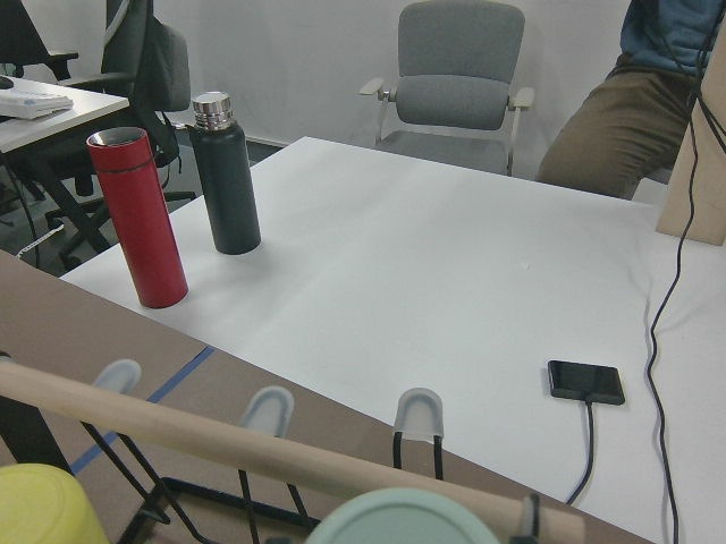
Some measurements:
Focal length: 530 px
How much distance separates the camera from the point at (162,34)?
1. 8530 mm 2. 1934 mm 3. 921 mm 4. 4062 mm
2. 1934 mm
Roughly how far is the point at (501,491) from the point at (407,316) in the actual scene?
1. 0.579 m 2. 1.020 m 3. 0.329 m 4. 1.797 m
3. 0.329 m
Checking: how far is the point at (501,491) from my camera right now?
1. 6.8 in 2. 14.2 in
2. 14.2 in
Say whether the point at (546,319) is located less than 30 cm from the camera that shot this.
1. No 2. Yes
1. No
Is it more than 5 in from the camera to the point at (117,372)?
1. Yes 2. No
1. Yes
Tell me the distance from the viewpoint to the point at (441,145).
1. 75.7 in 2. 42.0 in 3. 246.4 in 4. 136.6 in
1. 75.7 in
